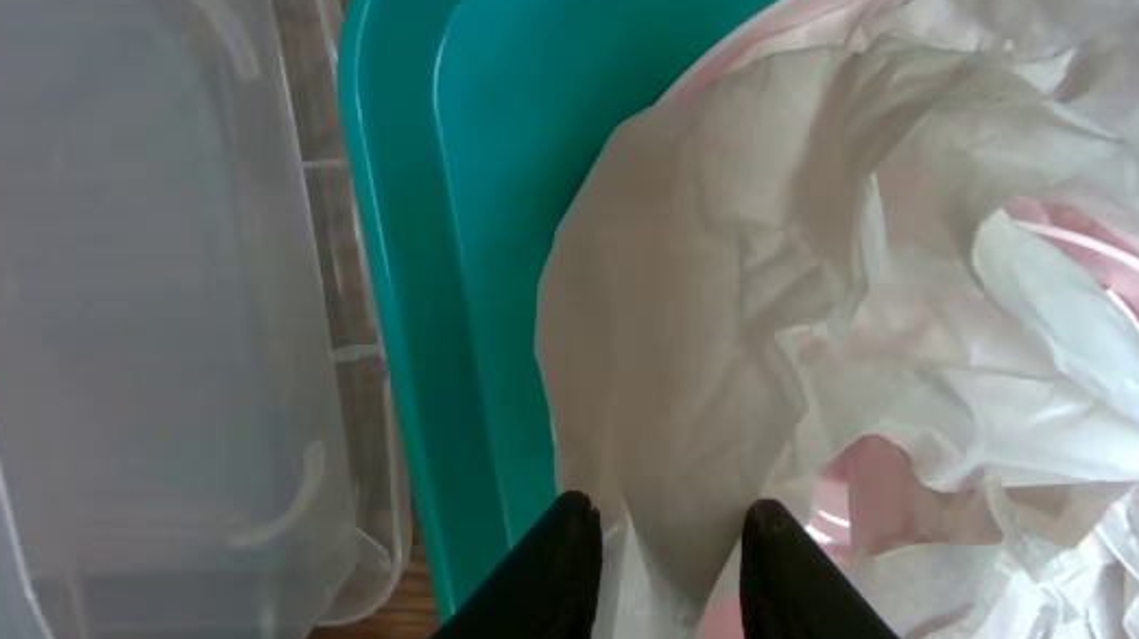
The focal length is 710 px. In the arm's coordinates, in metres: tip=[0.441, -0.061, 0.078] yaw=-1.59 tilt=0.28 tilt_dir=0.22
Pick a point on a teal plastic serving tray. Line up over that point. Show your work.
Teal plastic serving tray: at (496, 142)
Spot straight below the gripper: (689, 357)
Gap right in the picture ≈ -0.046 m
Gap up in the picture ≈ 0.051 m
Picture right, in the arm's axes = (cos(yaw), sin(yaw)) = (cos(-1.59), sin(-1.59)) = (-0.019, -1.000)
Picture up, in the arm's axes = (-sin(yaw), cos(yaw)) = (1.000, -0.019)
Move = gap right × picture right + gap up × picture up = -0.046 × (-0.019, -1.000) + 0.051 × (1.000, -0.019) = (0.052, 0.045) m
Target = tip + move = (0.441, -0.061) + (0.052, 0.045) = (0.493, -0.016) m
Length of the move = √(0.052² + 0.045²) = 0.069 m
Already lined up (within 0.02 m)? 0.069 ≥ 0.02, so no
